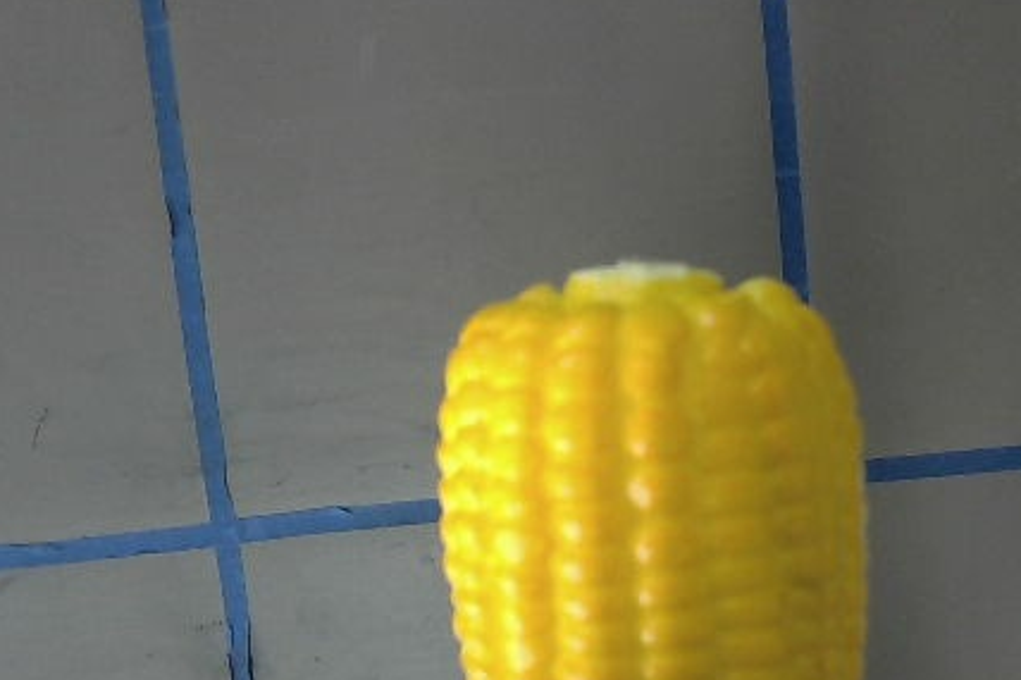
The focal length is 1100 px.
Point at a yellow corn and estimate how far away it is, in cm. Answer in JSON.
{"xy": [650, 454], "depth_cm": 11.5}
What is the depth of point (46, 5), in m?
0.429
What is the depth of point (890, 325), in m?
0.439
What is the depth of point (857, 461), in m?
0.131
